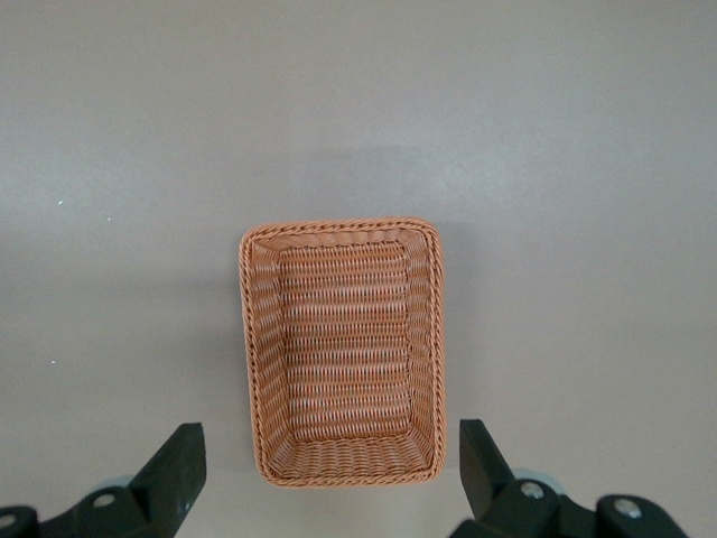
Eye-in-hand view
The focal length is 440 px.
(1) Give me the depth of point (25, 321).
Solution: About 60.5 cm.
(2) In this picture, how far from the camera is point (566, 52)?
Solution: About 53.7 cm.
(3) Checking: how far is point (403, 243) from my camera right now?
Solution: About 56.3 cm.
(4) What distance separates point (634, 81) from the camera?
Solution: About 53.8 cm.
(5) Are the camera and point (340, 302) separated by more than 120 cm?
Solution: No.
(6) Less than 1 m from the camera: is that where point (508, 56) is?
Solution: Yes.
